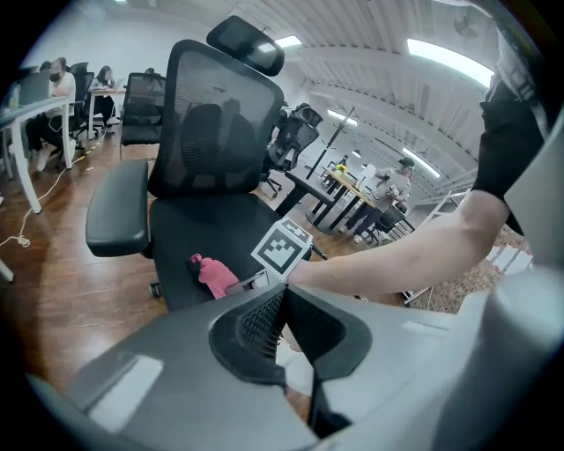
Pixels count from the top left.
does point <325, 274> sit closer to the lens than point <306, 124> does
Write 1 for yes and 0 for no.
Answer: 1
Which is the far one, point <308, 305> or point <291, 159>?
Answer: That would be point <291, 159>.
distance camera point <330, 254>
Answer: The depth is 1.60 meters.
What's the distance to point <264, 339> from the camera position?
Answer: The depth is 0.08 meters.
